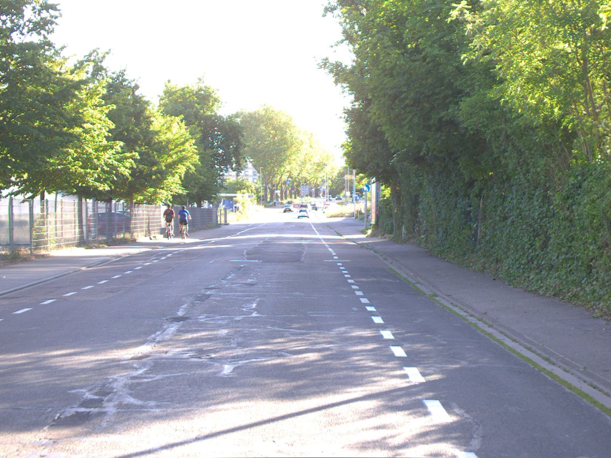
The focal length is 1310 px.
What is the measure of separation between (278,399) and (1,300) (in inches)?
504

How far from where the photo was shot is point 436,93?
27768 millimetres

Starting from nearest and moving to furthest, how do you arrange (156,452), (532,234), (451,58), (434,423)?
(156,452) → (434,423) → (532,234) → (451,58)

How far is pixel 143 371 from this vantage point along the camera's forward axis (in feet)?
39.8

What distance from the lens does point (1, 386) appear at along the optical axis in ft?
36.2

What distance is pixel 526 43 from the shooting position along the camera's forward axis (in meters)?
20.4

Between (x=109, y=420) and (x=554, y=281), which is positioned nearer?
(x=109, y=420)

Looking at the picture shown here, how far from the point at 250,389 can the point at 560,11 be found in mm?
11333

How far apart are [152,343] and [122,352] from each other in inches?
34.0

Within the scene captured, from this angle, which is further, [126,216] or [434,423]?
[126,216]

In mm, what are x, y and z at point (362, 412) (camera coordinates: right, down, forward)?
(421, 1352, 9733)

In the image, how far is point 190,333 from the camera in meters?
15.3

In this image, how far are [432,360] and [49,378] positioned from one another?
151 inches

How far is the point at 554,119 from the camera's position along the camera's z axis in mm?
22353

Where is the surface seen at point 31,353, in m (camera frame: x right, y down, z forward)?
(-2.86, 1.28, 13.66)

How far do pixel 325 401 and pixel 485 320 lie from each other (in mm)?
8379

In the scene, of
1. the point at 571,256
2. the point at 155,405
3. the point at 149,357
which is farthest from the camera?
the point at 571,256

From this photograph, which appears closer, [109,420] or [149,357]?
[109,420]

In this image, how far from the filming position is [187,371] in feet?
39.0

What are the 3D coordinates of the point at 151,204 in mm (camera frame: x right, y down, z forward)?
(-7500, -1183, 63936)

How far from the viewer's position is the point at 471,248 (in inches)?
1392

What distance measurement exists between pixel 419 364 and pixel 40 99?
25922 mm

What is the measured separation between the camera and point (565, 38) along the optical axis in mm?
20568
